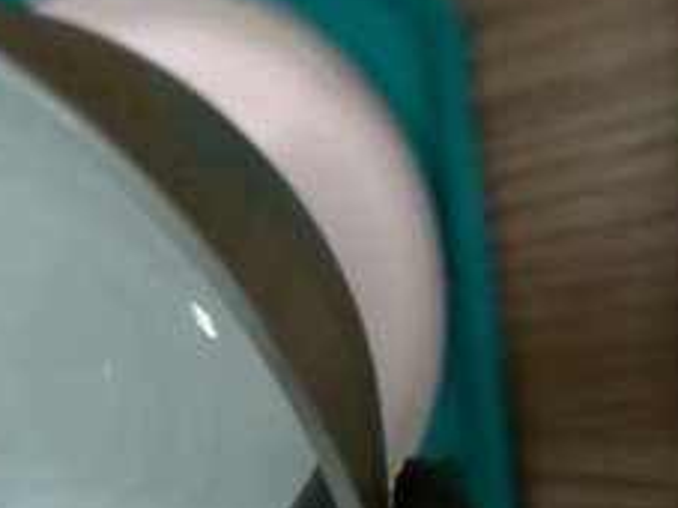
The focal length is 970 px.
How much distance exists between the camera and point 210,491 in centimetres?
13.4

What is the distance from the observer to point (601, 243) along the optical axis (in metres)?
0.26

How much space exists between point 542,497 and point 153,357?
16.0 cm

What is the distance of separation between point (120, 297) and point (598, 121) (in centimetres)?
16.6

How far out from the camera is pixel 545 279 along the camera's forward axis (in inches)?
10.24

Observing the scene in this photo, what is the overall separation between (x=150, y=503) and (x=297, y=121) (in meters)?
0.14

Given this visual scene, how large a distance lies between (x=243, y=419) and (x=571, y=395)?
0.15 metres

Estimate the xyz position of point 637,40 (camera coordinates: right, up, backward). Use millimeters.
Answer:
(80, 57, -252)

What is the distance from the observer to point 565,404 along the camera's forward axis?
25.9 cm

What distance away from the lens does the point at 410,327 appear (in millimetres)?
249

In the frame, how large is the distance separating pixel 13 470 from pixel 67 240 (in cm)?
3.6

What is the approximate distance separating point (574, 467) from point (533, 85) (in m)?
0.10

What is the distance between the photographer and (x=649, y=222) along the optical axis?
9.90 inches

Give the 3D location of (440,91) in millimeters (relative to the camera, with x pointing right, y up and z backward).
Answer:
(27, 43, -254)

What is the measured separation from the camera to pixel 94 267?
128 millimetres

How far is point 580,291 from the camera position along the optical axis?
257mm

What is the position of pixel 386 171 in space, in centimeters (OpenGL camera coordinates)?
(1.3, 2.2, -25.2)

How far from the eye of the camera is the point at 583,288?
25.7cm
